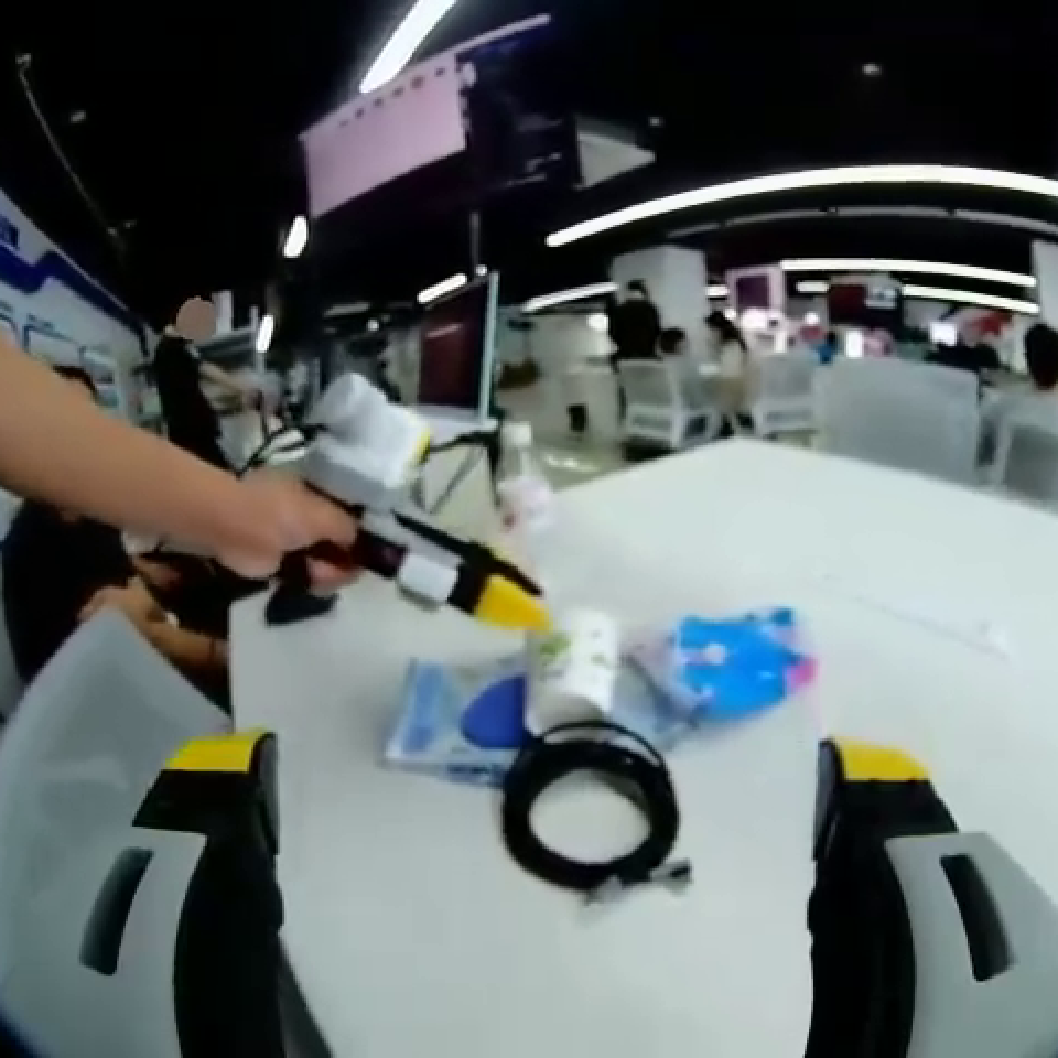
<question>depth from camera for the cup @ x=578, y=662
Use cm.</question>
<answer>29.1 cm</answer>
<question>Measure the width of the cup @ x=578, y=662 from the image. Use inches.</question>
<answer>2.3 in</answer>
